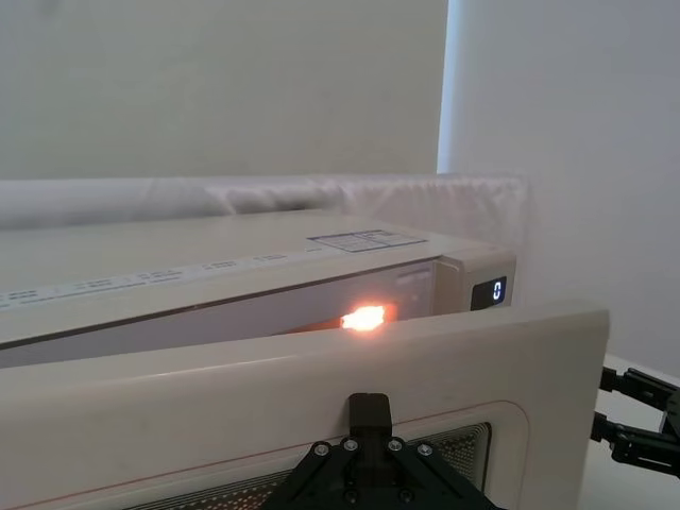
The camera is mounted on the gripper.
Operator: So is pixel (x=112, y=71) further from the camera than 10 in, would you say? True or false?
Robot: true
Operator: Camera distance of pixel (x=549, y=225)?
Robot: about 0.917 m
